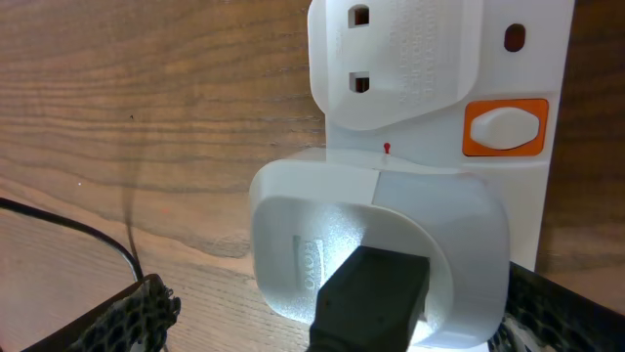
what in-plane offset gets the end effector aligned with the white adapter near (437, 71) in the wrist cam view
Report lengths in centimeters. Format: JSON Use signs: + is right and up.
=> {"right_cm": 3.4, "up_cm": 6.1}
